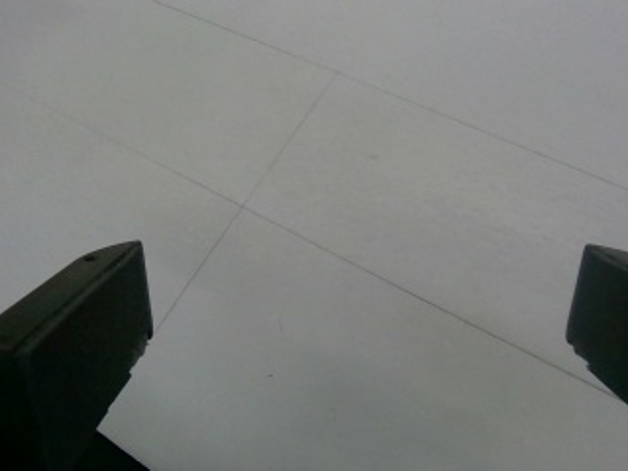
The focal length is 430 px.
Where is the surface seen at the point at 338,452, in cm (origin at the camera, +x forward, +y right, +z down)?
(15.9, 0.9, 8.1)

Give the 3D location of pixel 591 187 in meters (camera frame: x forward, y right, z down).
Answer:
(0.197, 0.130, -0.022)

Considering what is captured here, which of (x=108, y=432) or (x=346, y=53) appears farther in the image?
(x=346, y=53)

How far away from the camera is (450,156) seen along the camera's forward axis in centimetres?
20.7

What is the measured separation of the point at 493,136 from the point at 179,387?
0.185 meters

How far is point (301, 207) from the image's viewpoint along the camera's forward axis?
20.1cm

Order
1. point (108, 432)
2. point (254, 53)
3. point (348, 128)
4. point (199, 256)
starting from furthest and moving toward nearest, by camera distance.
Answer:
1. point (254, 53)
2. point (348, 128)
3. point (199, 256)
4. point (108, 432)

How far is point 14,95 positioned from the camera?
0.773 feet

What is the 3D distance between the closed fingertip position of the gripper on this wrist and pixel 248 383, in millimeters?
87

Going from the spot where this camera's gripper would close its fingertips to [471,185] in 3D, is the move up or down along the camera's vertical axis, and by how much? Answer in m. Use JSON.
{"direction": "up", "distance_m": 0.030}

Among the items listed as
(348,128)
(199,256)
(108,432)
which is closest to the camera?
(108,432)

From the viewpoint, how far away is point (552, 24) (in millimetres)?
238

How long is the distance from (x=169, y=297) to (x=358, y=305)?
3.22 inches

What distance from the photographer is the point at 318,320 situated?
17.9cm

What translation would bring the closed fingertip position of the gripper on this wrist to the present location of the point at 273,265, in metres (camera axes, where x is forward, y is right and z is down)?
(0.078, -0.027, 0.007)

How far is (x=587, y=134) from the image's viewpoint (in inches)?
8.19

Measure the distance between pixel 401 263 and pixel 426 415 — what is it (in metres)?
0.062

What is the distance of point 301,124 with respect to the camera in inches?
8.62

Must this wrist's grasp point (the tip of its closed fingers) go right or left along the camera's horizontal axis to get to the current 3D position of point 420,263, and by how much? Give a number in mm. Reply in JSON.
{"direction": "right", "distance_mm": 37}

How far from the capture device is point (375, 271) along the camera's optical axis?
18.7 centimetres

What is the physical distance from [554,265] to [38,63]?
292 millimetres

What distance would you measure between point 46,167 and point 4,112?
48 mm

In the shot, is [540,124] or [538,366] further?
[540,124]

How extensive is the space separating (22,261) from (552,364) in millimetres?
233

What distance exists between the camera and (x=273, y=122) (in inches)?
8.68

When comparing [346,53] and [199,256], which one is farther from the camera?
[346,53]

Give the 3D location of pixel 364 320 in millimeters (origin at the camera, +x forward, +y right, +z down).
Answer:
(178, 21, 36)
